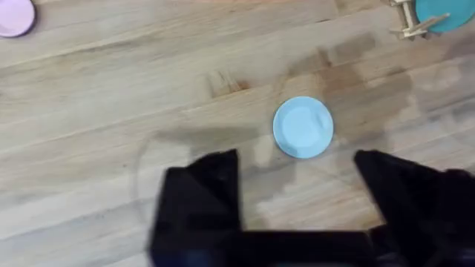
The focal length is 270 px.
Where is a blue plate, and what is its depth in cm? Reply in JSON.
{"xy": [303, 128], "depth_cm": 50.1}
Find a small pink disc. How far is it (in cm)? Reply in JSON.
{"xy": [15, 17], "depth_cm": 45.2}
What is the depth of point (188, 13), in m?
0.490
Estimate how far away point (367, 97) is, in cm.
52.2
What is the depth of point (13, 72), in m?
0.453
